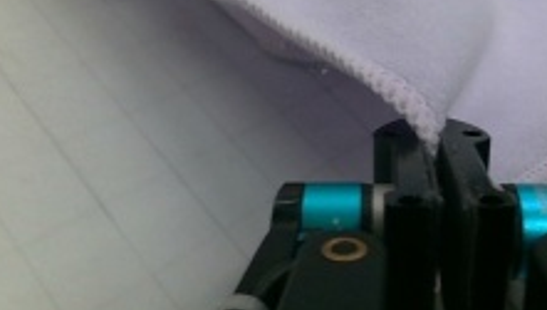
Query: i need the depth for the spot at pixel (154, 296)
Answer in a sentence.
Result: The spot at pixel (154, 296) lies at roughly 13.5 cm from the camera.
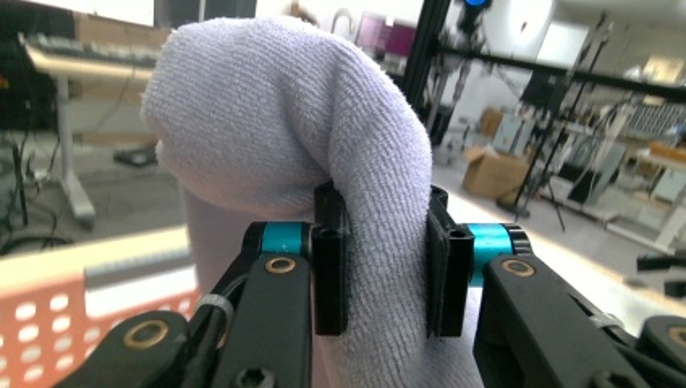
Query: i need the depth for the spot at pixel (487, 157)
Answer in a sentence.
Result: The spot at pixel (487, 157) lies at roughly 287.2 cm from the camera.
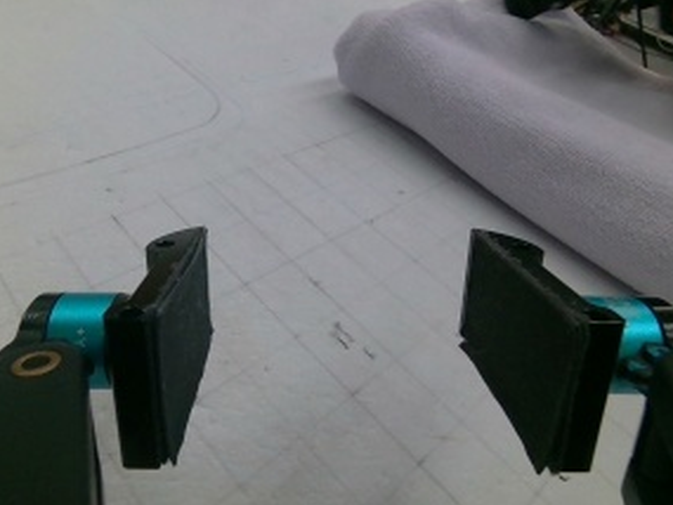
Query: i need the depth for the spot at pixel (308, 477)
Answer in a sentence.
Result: The spot at pixel (308, 477) lies at roughly 12.3 cm from the camera.
